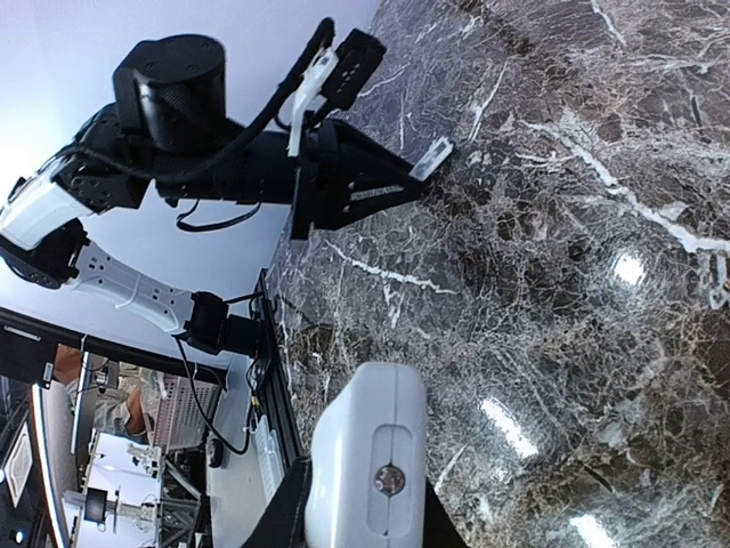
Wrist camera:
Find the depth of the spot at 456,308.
0.241 metres

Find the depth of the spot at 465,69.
0.299 metres

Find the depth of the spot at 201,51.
0.197 metres

